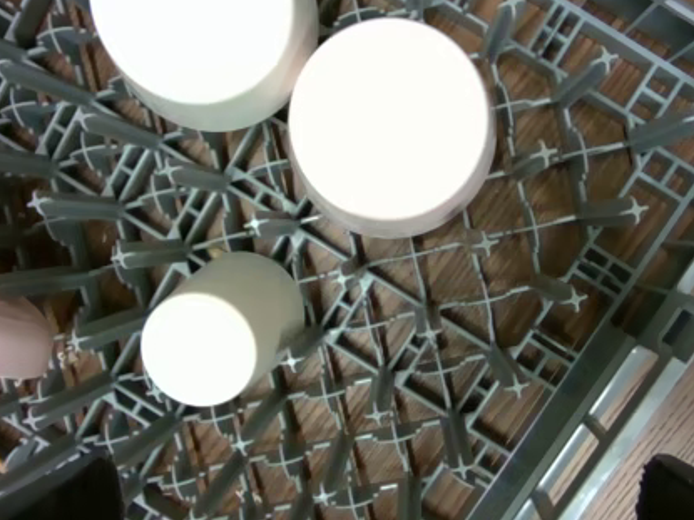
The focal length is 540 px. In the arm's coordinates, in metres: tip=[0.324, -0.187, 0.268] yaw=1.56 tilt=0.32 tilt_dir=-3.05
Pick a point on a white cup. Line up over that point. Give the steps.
White cup: at (221, 326)
Where the gripper would land: (394, 294)
Offset right in the picture ≈ -0.081 m
Offset up in the picture ≈ -0.004 m
Picture right, in the arm's axes = (cos(yaw), sin(yaw)) = (cos(1.56), sin(1.56)) = (0.011, 1.000)
Picture up, in the arm's axes = (-sin(yaw), cos(yaw)) = (-1.000, 0.011)
Move = offset right · picture right + offset up · picture up = -0.081 · (0.011, 1.000) + (-0.004) · (-1.000, 0.011) = (0.003, -0.081) m
Target = tip + move = (0.324, -0.187) + (0.003, -0.081) = (0.327, -0.268) m
Length of the move = √(0.003² + (-0.081)²) = 0.081 m
Lined up already (within 0.02 m)? 0.081 ≥ 0.02, so no
